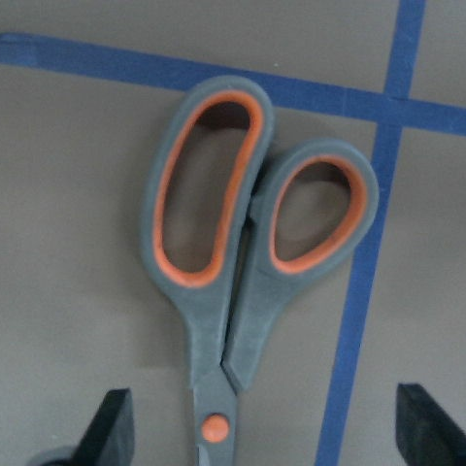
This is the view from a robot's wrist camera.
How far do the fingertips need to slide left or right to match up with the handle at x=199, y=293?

2.2 centimeters to the left

